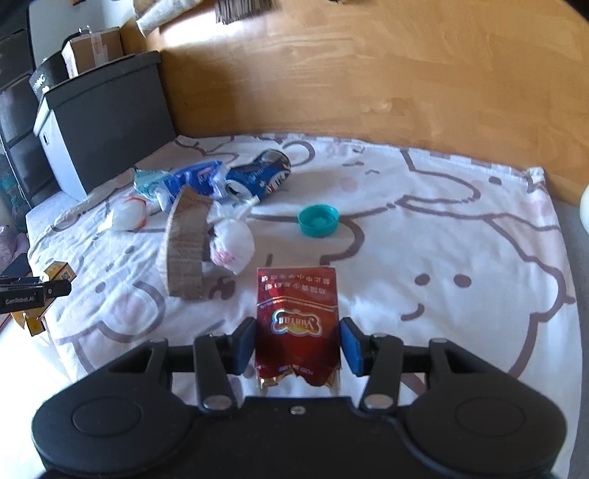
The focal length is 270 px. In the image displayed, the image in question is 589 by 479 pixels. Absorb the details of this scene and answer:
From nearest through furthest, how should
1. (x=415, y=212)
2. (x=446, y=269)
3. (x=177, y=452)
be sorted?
(x=177, y=452) < (x=446, y=269) < (x=415, y=212)

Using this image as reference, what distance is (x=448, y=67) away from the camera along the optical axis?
325 mm

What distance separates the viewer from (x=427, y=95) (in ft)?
1.243

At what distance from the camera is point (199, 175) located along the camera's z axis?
42.5 centimetres

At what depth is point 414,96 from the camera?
39.4cm

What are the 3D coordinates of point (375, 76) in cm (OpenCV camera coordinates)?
(13.4, -32.5, 40.5)

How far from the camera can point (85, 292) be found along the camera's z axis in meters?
0.308

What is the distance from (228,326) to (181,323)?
0.053m

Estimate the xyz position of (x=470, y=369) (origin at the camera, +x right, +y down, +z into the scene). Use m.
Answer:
(0.054, 0.036, 0.070)

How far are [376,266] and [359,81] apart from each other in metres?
0.368

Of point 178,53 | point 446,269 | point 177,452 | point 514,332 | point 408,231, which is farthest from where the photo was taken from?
point 178,53

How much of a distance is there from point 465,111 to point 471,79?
0.200 feet

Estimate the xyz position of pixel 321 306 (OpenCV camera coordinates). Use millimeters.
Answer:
(10, 24, 132)

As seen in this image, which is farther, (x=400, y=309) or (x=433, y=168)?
(x=433, y=168)

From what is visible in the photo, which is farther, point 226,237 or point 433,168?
point 433,168

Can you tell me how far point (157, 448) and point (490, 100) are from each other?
0.533 metres

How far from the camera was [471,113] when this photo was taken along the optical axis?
355 mm

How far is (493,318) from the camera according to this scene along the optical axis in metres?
0.205

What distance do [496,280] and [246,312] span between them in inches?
10.27

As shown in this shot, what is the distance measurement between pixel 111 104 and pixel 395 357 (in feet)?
2.751

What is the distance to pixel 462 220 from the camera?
12.25 inches

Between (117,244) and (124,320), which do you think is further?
(117,244)

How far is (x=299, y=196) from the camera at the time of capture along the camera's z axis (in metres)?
0.403
